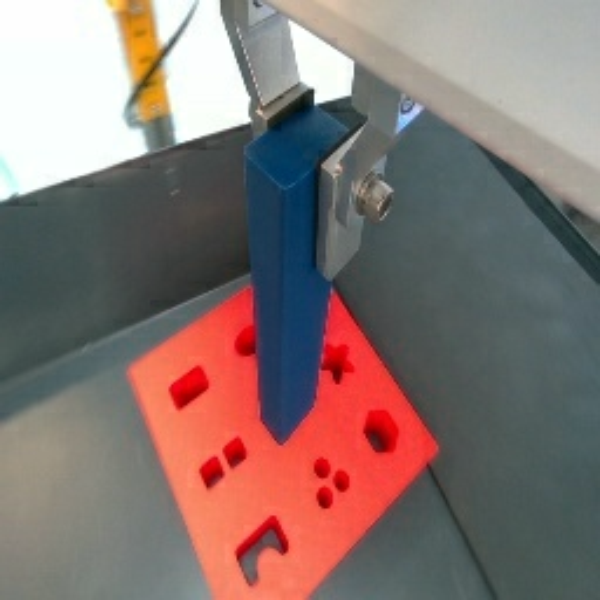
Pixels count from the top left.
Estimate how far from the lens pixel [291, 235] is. It's roughly 13.2 cm from the lens.
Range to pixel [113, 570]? Approximately 33.9 cm.
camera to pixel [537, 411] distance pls The camera is 34.0 cm from pixel [537, 411].
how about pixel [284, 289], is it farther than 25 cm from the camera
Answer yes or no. No.
